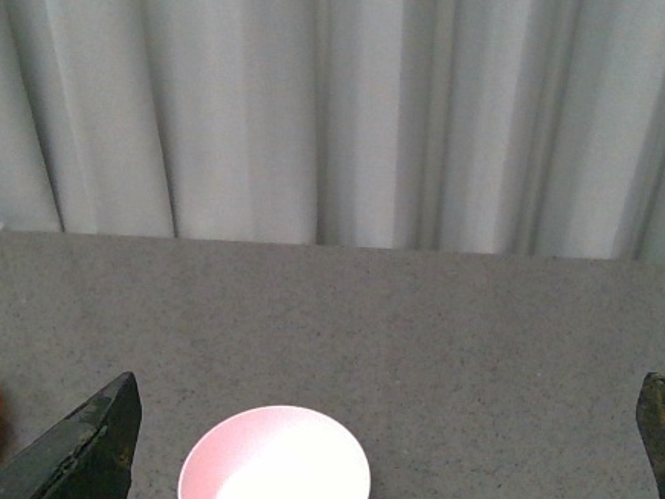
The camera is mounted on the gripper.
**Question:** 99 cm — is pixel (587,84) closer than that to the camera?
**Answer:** Yep

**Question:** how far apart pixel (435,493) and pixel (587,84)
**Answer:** 46.2 cm

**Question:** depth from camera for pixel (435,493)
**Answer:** 42.8 cm

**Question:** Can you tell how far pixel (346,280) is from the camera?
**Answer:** 66.5 cm

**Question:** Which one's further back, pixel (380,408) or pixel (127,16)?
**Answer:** Pixel (127,16)

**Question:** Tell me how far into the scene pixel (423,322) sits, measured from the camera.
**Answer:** 59.9 cm

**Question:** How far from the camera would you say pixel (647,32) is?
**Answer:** 59.6 cm

